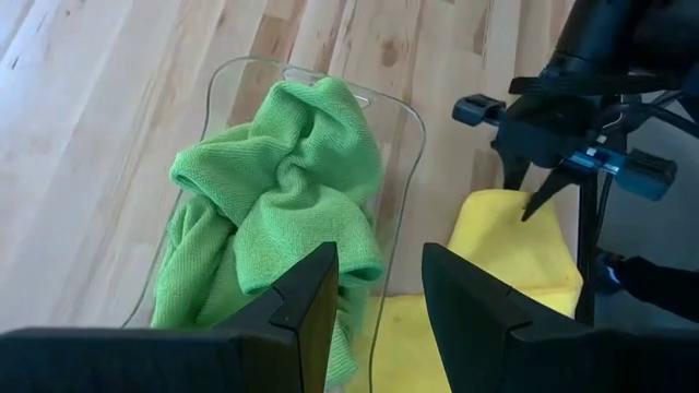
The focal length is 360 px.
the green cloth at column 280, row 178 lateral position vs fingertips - Left by 6.6 cm
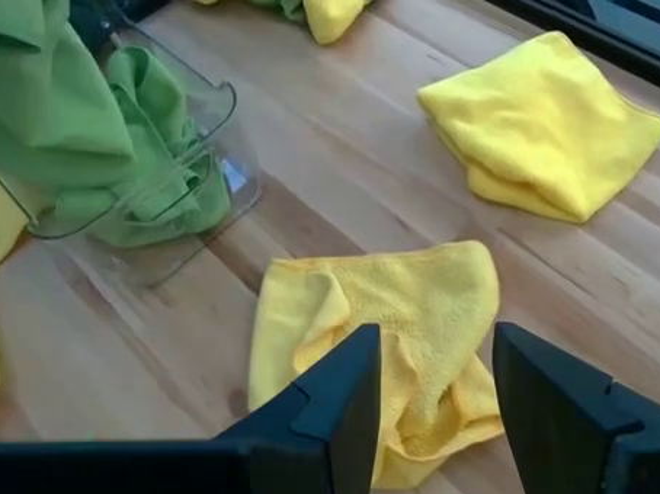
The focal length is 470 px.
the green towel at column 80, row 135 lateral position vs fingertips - Left by 20.9 cm
